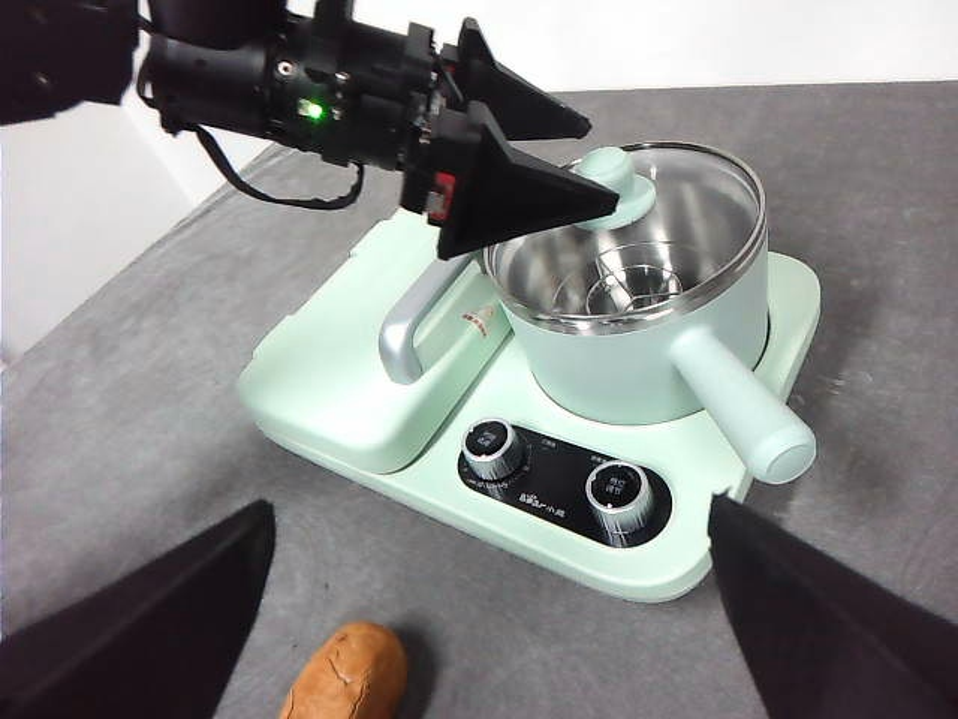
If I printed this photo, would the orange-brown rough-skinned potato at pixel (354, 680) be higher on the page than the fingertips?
no
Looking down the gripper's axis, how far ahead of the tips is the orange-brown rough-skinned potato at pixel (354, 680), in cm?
16.5
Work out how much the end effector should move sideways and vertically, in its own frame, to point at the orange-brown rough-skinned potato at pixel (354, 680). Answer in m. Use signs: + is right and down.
(-0.072, 0.214)
